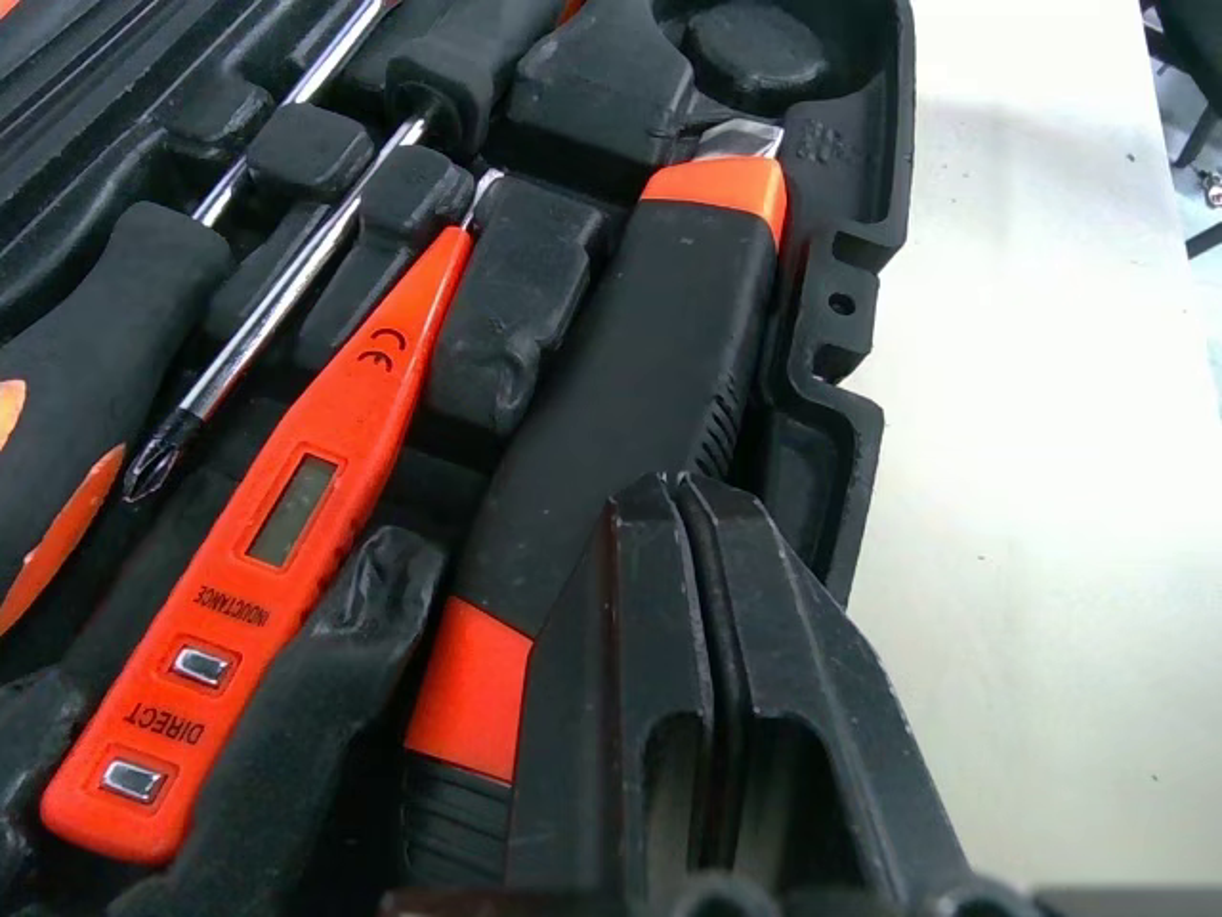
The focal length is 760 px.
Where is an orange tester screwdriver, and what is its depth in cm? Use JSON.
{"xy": [121, 793], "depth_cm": 8.2}
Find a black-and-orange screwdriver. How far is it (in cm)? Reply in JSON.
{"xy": [642, 396], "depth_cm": 11.4}
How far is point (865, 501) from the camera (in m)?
0.109
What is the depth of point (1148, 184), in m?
0.201
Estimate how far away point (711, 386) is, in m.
0.115
